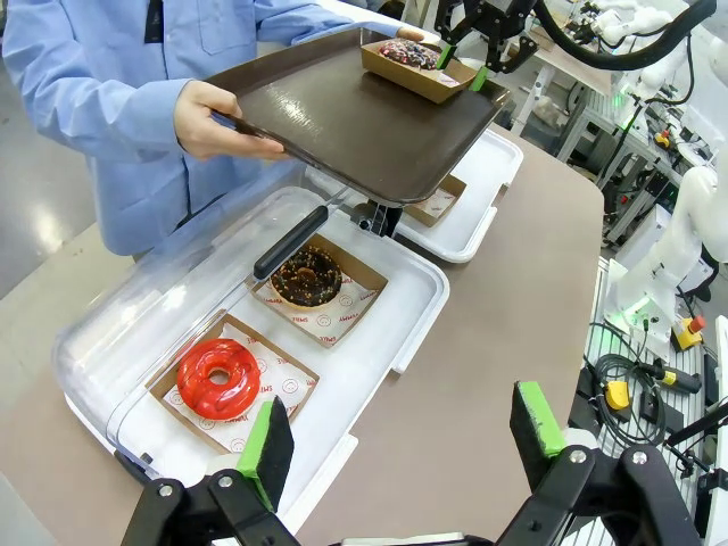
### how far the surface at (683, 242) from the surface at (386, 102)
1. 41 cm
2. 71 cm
2

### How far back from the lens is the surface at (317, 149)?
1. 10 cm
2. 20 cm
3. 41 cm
3

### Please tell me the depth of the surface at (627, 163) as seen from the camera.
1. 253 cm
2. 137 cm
1

